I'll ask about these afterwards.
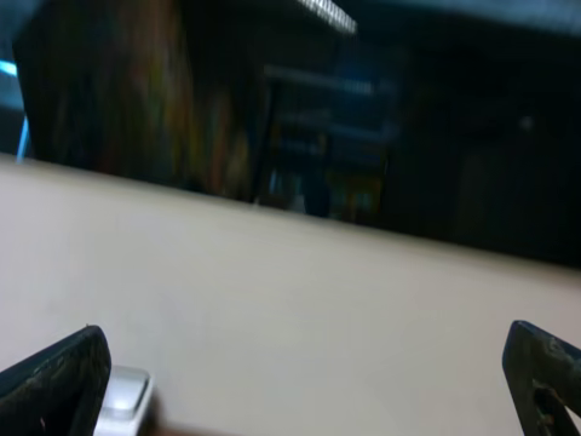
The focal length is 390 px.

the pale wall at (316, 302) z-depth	638 millimeters
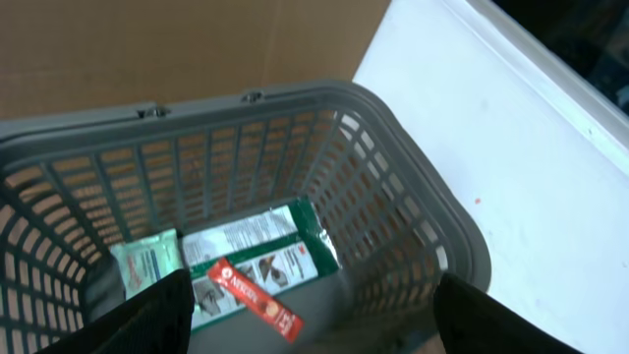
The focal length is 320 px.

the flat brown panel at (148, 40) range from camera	389 millimeters
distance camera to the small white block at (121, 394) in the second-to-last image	560 millimeters
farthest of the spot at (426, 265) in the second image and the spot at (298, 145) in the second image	the spot at (298, 145) in the second image
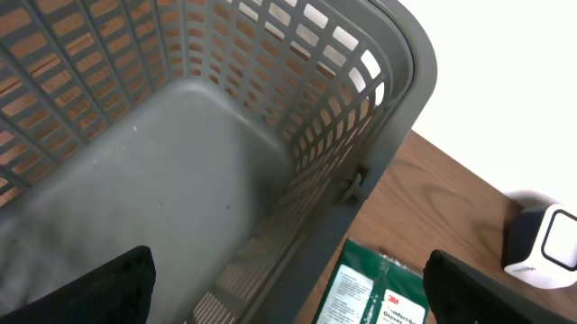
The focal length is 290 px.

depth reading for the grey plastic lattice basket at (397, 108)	204 millimeters
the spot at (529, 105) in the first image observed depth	598 millimeters
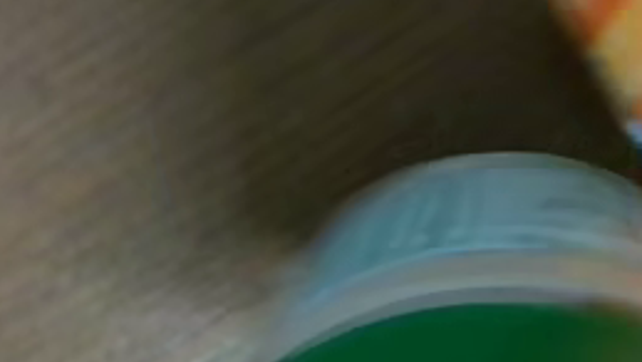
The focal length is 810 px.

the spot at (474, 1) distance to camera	135 millimeters
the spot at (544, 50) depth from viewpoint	134 millimeters
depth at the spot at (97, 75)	148 millimeters
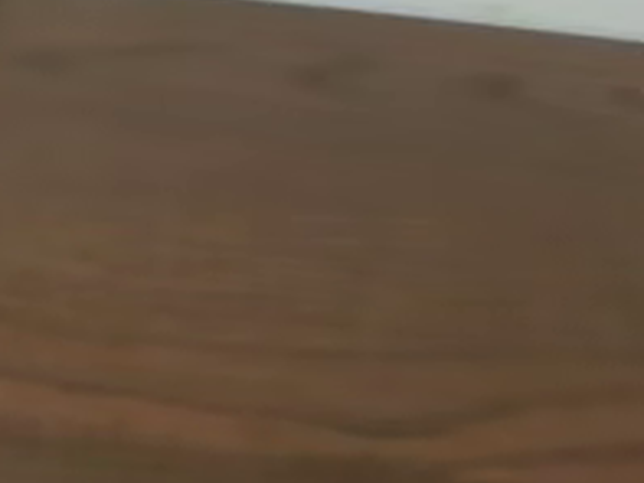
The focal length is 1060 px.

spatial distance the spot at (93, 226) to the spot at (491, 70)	249 millimeters
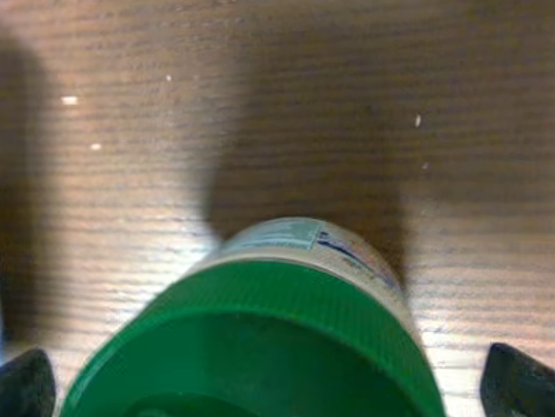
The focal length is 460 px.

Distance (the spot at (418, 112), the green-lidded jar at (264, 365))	99 millimeters
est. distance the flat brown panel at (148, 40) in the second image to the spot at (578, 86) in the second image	555 millimeters
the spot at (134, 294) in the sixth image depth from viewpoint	158 millimeters
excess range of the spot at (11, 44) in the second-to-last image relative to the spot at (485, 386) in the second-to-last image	167 millimeters
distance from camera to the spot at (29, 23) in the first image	673 millimeters
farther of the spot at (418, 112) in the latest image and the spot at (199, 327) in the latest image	the spot at (418, 112) in the latest image
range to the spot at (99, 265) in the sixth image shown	158 millimeters
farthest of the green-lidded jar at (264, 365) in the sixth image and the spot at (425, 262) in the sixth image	the spot at (425, 262) in the sixth image
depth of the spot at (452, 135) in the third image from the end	137 millimeters
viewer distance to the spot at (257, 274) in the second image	485 millimeters
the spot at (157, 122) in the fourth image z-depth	146 millimeters
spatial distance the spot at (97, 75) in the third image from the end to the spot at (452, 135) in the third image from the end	62 millimeters
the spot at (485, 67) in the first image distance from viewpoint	603 millimeters
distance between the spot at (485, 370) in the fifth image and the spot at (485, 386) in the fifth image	8 millimeters
